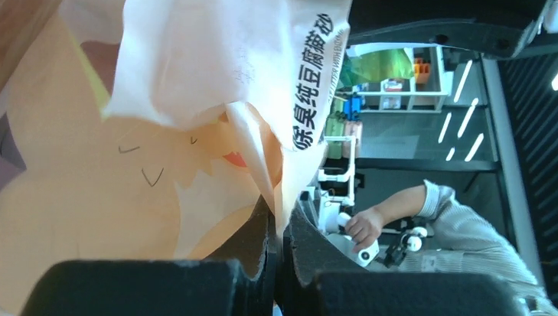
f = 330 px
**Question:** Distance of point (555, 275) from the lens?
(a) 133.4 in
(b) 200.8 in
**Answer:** a

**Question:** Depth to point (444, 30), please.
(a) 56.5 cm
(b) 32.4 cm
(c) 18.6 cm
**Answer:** c

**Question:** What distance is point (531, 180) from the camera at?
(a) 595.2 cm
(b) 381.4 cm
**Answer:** b

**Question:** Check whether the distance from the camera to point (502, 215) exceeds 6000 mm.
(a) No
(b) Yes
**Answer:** a

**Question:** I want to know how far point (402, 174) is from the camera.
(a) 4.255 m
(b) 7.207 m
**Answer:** a

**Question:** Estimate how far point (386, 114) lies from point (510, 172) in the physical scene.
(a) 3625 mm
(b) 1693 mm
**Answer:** b

